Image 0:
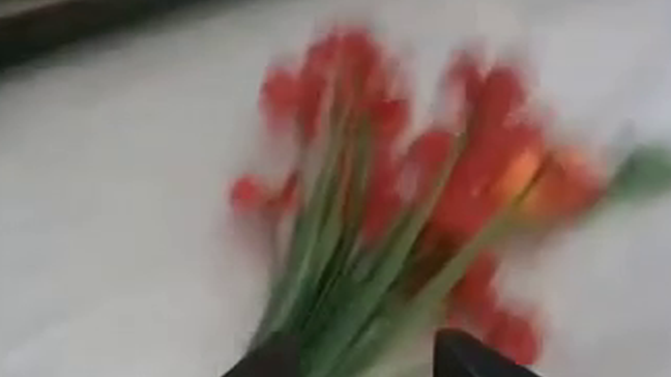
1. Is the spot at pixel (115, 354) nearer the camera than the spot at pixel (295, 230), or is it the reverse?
The spot at pixel (115, 354).
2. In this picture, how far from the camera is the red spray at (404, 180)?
Roughly 0.280 m.
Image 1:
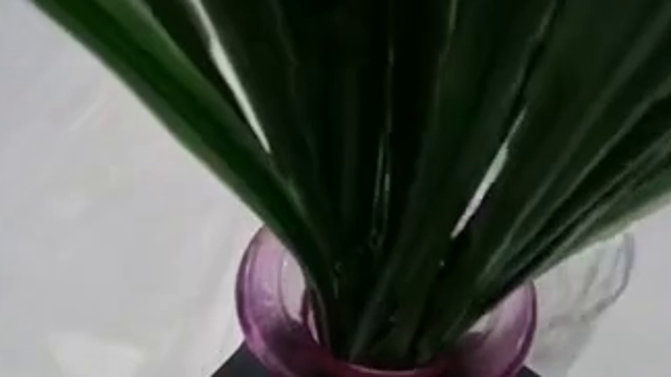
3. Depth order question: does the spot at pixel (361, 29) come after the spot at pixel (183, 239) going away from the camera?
No.
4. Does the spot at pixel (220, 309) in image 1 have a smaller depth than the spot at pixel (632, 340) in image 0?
Yes.
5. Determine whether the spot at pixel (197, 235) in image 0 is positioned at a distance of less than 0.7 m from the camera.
Yes.
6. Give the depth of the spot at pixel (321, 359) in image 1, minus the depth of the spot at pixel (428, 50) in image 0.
-0.297 m.
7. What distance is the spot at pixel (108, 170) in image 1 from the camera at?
Roughly 0.281 m.
